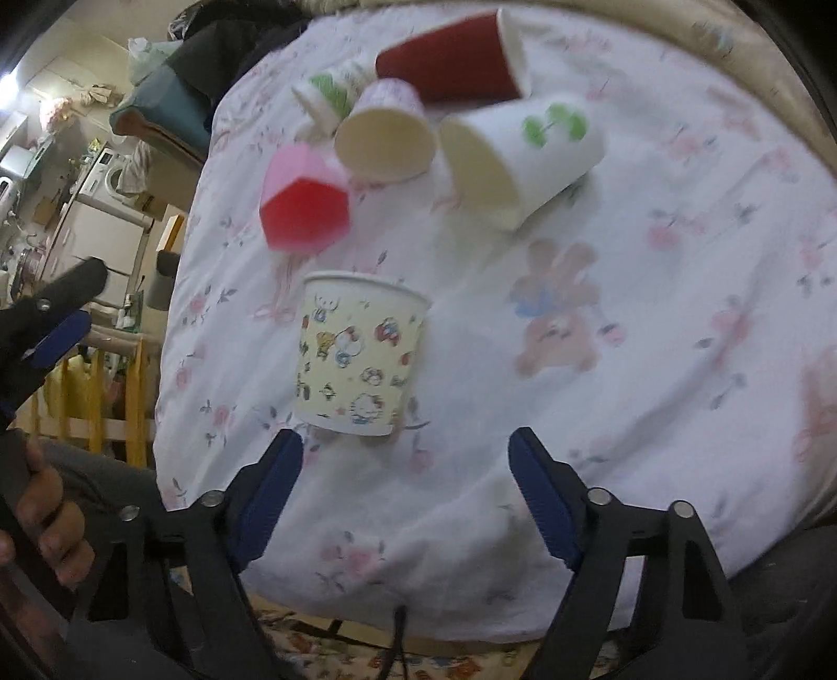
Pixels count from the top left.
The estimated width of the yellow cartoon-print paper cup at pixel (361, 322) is 5.8 cm.
